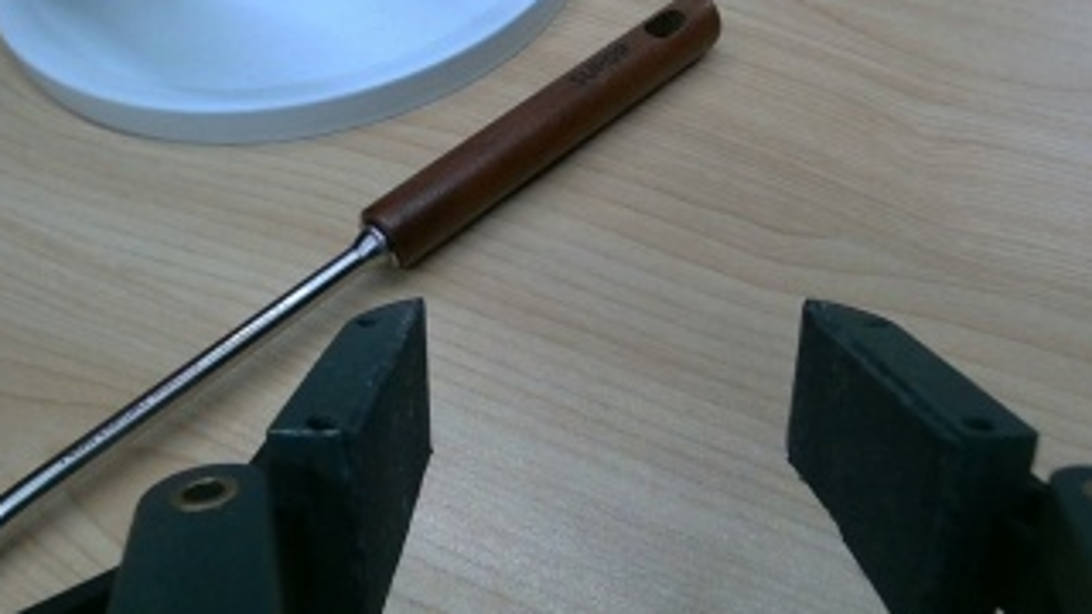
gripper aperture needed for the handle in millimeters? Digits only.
17

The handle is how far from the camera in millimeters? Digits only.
191

